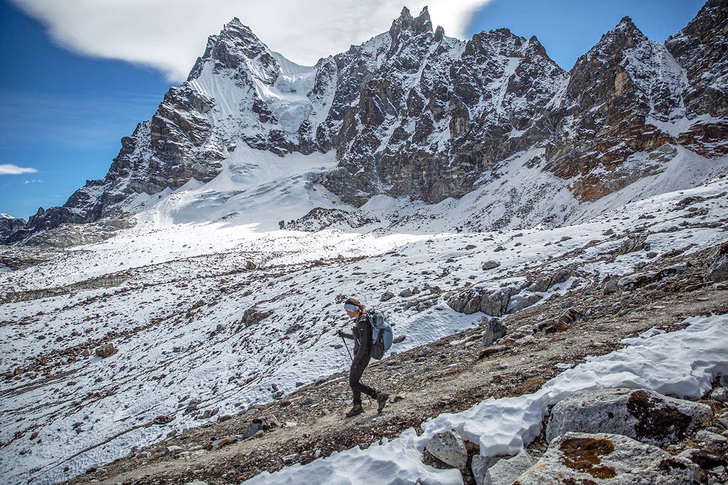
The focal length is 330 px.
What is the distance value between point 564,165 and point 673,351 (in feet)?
175

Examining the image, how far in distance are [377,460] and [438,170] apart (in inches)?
2965

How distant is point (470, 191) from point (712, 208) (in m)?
53.9

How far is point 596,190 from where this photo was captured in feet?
139

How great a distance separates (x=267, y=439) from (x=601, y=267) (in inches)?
448

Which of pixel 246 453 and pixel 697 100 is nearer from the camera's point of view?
pixel 246 453

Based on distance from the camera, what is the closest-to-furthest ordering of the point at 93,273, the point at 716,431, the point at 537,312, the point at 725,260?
the point at 716,431 < the point at 725,260 < the point at 537,312 < the point at 93,273

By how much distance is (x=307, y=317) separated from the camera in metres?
14.1

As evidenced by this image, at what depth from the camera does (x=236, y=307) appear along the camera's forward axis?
1991 cm

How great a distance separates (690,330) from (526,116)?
242ft

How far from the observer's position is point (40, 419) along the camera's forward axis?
12.1m

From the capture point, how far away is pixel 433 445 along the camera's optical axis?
378 cm

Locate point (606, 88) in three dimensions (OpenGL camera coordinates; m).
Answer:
(36.57, 23.30, -49.53)

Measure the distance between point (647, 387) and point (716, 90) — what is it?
5727 cm

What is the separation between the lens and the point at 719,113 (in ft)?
128

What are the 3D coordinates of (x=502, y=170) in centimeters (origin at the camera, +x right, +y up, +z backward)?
(2717, 1415, -6462)

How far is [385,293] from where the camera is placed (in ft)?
45.9

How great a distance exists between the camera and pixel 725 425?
277 centimetres

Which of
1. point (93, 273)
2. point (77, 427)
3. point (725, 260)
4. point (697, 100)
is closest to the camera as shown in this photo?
point (725, 260)

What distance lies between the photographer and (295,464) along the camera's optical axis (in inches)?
174

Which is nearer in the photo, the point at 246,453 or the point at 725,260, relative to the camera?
the point at 246,453

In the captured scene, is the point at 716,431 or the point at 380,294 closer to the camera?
the point at 716,431

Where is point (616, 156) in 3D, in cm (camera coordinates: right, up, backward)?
(3332, 1140, -4328)
